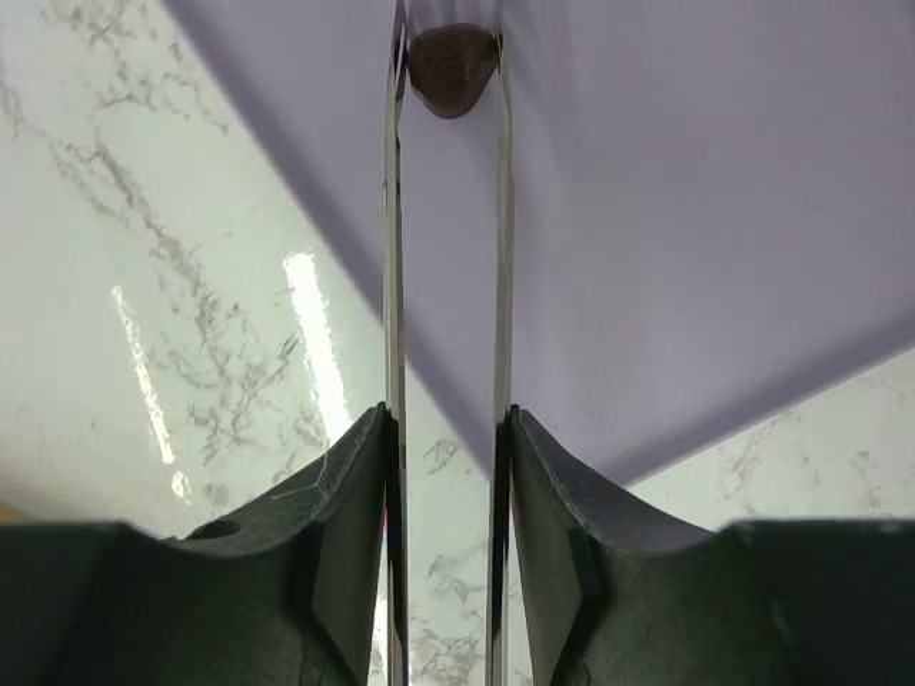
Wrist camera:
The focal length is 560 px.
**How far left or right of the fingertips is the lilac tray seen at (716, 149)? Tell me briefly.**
Maybe 10.0 cm to the right.

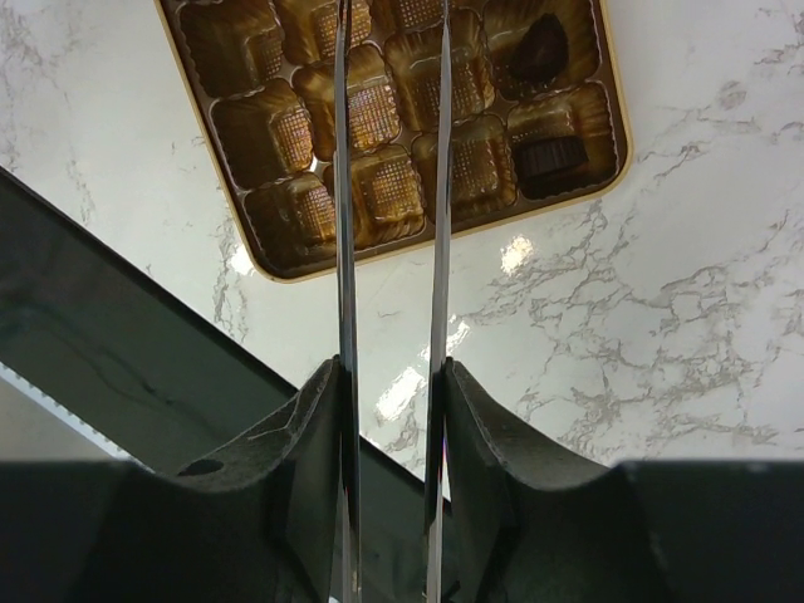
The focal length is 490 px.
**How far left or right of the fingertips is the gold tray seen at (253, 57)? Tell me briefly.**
Maybe 7.2 cm to the left.

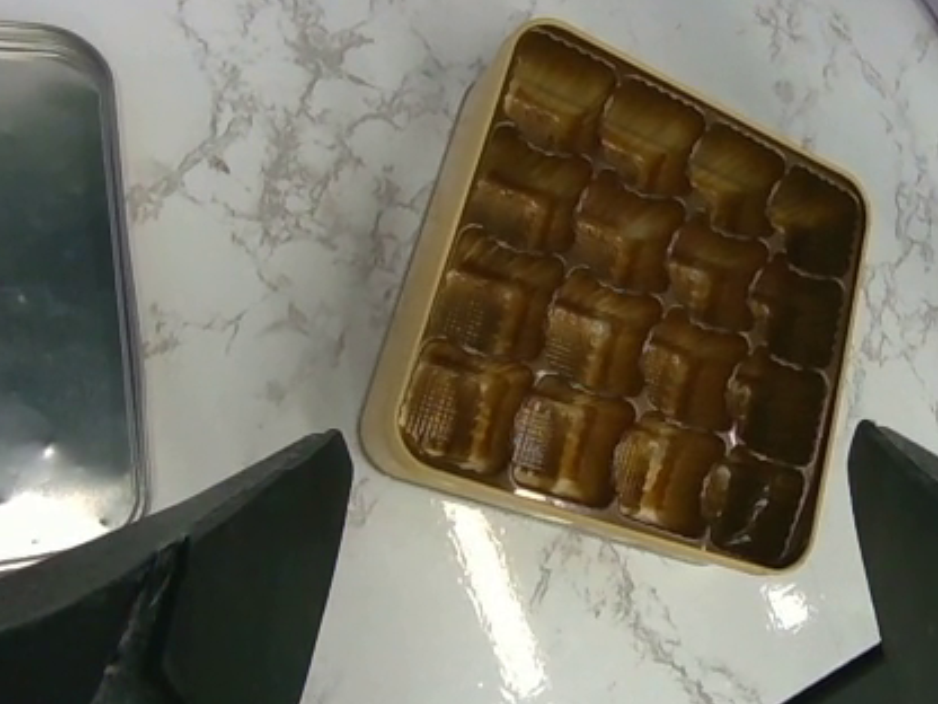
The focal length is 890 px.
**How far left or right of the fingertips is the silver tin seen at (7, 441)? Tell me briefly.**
Maybe 19.4 cm to the left.

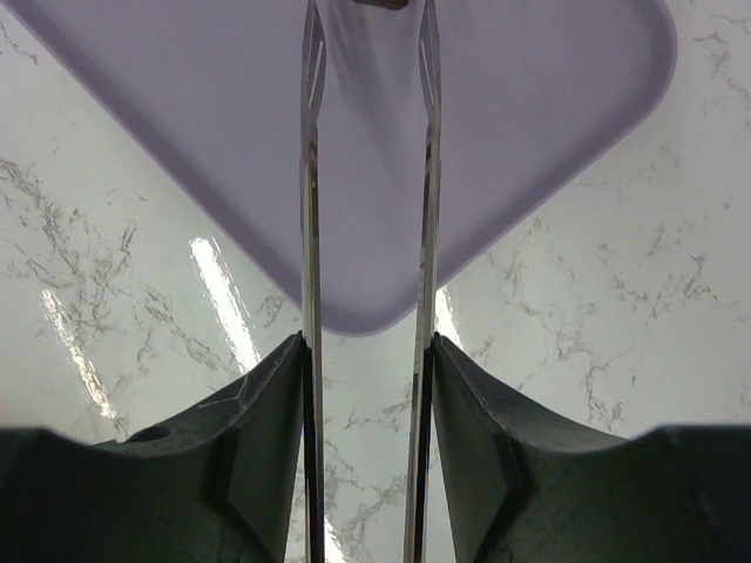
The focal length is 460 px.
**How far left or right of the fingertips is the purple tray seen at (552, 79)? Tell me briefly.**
Maybe 8.9 cm to the right.

